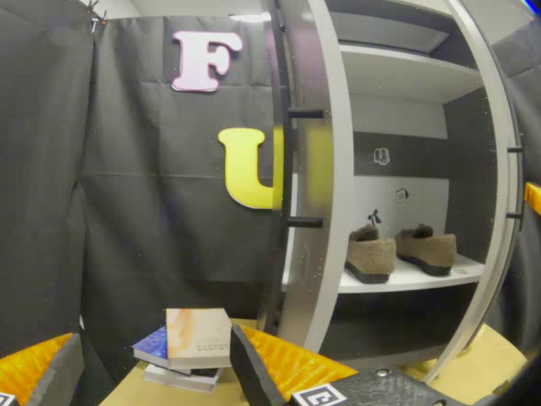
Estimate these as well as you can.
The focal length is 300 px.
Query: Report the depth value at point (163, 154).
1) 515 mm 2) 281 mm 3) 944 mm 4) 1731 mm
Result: 3
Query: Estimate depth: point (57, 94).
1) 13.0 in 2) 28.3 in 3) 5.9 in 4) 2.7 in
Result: 2
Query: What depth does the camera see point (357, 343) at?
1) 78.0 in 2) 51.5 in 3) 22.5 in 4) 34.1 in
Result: 3
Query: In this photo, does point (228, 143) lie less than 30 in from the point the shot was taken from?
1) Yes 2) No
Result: 2
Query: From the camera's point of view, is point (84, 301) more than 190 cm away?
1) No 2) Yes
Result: 1
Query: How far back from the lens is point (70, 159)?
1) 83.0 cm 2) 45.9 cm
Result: 1
